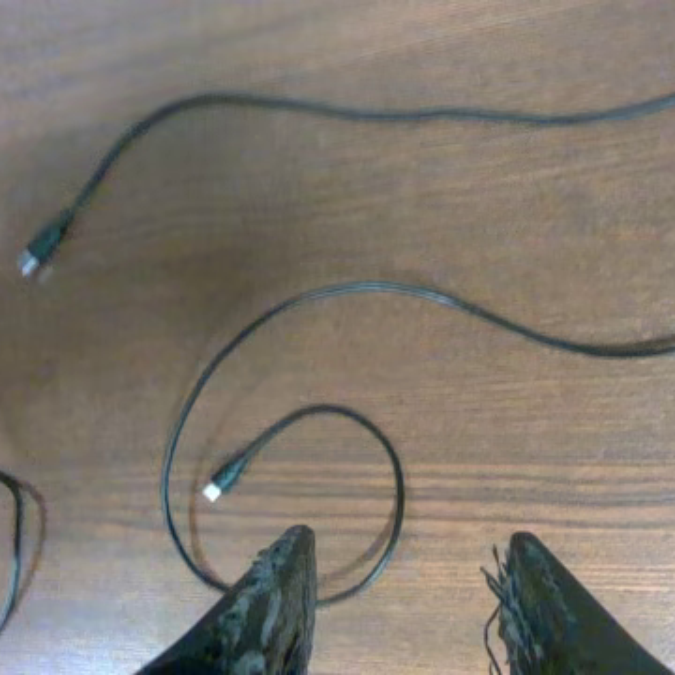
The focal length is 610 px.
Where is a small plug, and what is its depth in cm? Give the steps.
Location: (42, 246)
Edges: (21, 269), (74, 216)
Size in the image = √((74 − 21)² + (269 − 216)²) = 75 px
True size ≈ 4.9 cm
Depth = focal length × true size ÷ size in the image = 610 × 4.9 ÷ 75 = 39.9 cm
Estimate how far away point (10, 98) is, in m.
0.440
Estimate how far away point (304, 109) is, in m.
0.367
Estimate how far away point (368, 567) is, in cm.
30.6
